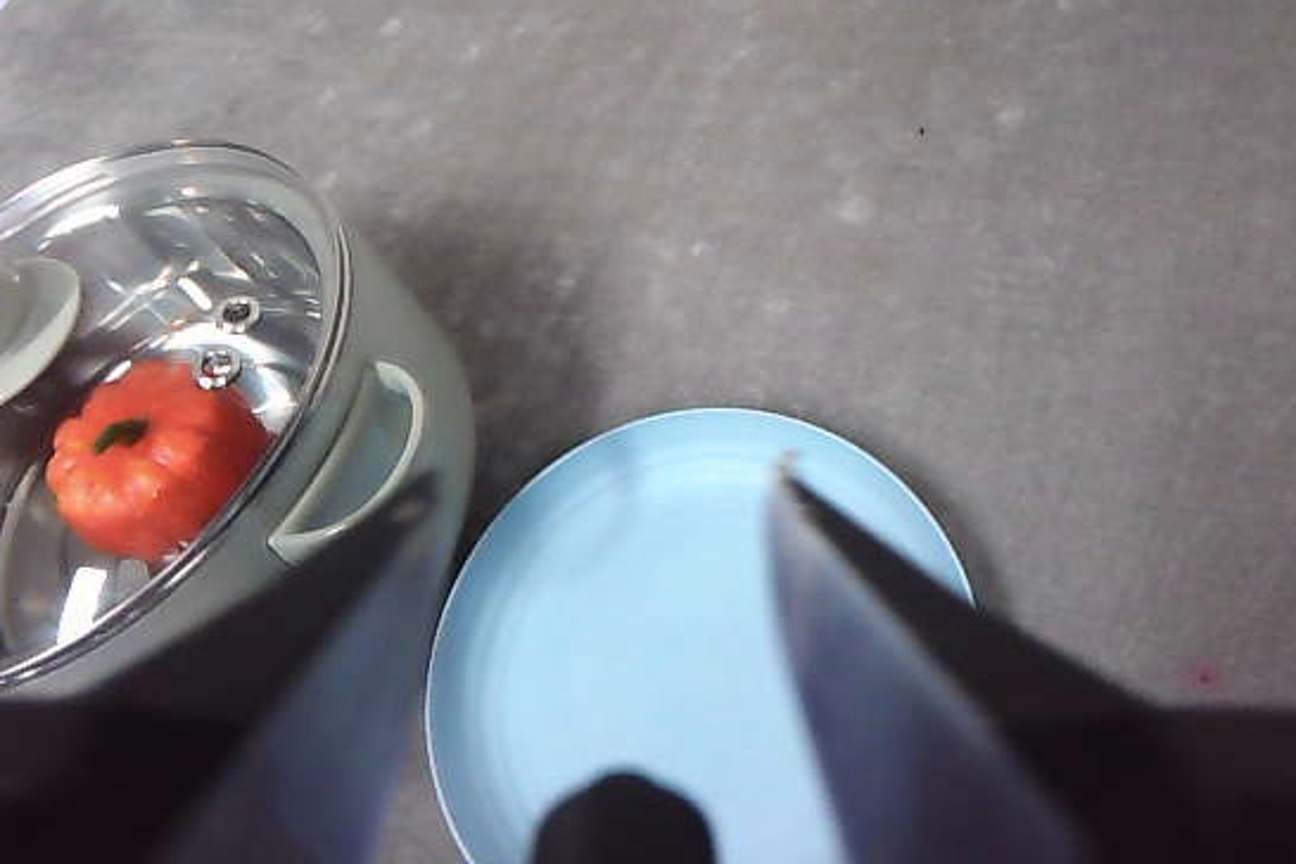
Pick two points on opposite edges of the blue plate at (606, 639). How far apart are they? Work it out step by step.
Actual span ≈ 14.4 cm
Edge pixels: (697, 409), (697, 803)
Span in the image = 803 − 409 = 394 px
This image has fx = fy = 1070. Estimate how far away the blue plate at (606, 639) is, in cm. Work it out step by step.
Depth = focal length × actual span ÷ span in the image = 1070 × 14.4 ÷ 394 = 39.1 cm
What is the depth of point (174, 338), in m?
0.507
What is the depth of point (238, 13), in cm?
79.5
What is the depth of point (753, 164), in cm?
54.2
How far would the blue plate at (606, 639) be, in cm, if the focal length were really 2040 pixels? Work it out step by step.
Depth = focal length × actual span ÷ span in the image = 2040 × 14.4 ÷ 394 = 74.6 cm
